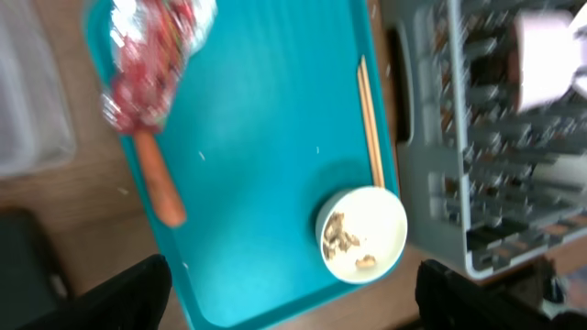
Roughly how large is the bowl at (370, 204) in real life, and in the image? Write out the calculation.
Physical size ≈ 12.3 cm
Opposite edges: (361, 188), (361, 283)
Size in pixels = 283 - 188 = 95 px
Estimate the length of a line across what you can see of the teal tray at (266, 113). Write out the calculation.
Physical size ≈ 30.9 cm
Opposite edges: (136, 182), (389, 138)
Size in pixels = √((389 - 136)² + (182 - 138)²) = 257 px
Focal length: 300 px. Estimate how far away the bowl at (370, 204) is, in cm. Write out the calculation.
Depth = focal length · physical size / size in pixels = 300 · 12.3 / 95 = 38.8 cm
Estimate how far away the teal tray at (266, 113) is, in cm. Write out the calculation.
Depth = focal length · physical size / size in pixels = 300 · 30.9 / 257 = 36.1 cm
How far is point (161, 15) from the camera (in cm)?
27.5
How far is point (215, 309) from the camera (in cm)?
36.5
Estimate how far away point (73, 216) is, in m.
0.309
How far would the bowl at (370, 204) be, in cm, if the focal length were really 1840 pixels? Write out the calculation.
Depth = focal length · physical size / size in pixels = 1840 · 12.3 / 95 = 238.2 cm
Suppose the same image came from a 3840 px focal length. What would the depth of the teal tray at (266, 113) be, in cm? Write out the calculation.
Depth = focal length · physical size / size in pixels = 3840 · 30.9 / 257 = 461.7 cm
